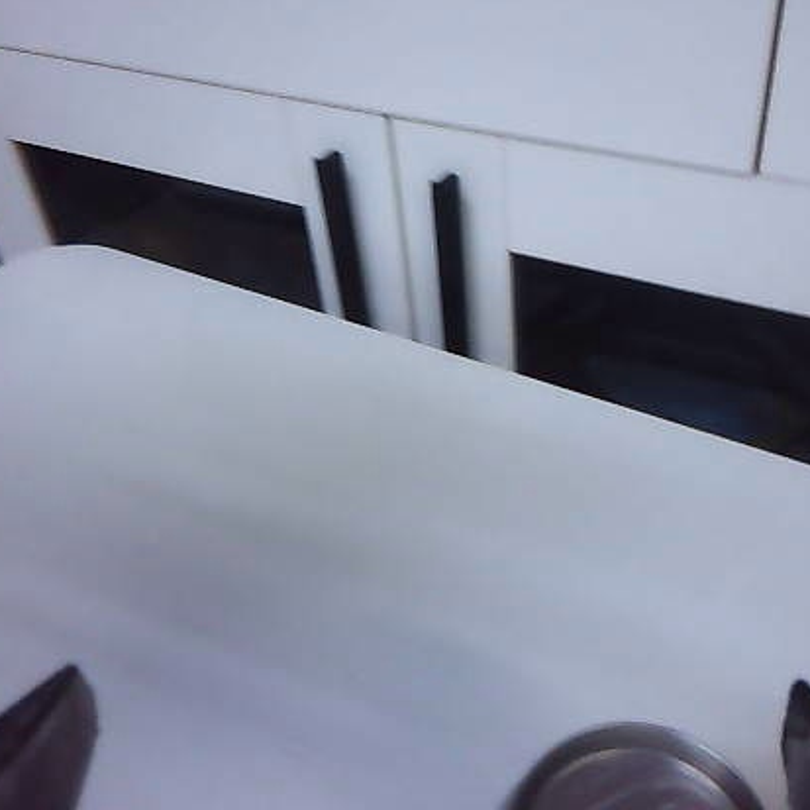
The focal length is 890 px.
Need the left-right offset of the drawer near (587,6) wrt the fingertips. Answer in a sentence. Lining my fingers up with the drawer near (587,6) takes a sideways move of 0.033 metres to the right.
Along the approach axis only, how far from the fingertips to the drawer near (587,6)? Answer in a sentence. The axial distance from the jaws to the drawer near (587,6) is 0.358 metres.
